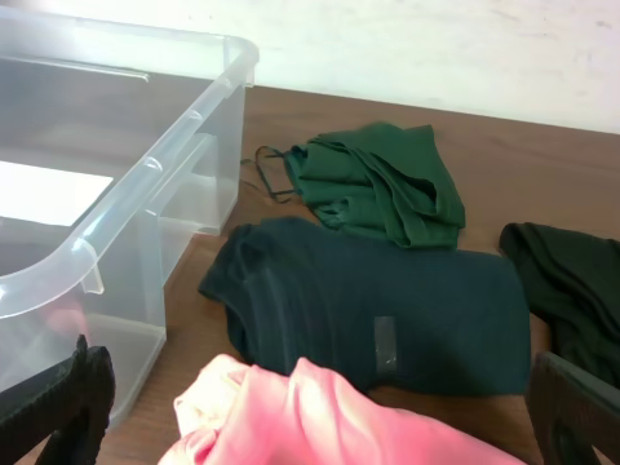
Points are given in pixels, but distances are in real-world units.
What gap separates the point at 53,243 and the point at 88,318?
0.535ft

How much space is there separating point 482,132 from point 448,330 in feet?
1.222

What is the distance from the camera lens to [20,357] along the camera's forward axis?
0.618 ft

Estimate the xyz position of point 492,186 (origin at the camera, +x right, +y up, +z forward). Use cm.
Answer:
(19.7, 4.9, 44.5)

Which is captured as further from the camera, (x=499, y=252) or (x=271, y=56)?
(x=271, y=56)

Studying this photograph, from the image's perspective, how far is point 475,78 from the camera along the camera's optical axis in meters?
0.564

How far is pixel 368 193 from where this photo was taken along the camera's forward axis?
34.2 centimetres

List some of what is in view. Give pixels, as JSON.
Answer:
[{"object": "pink garment", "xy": [311, 413]}]

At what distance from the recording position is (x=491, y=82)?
0.565 metres

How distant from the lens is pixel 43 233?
1.077 ft

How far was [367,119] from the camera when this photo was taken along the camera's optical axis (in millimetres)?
547

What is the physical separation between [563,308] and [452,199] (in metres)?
0.114

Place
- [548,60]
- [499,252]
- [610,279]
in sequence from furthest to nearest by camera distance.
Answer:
[548,60] > [499,252] > [610,279]

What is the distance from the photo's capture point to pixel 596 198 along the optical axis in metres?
0.442

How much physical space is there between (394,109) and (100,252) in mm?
492

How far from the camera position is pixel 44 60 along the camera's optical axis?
0.352m

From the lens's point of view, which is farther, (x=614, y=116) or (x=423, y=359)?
(x=614, y=116)

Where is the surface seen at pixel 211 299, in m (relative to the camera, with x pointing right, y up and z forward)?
(-0.070, -0.047, 0.301)
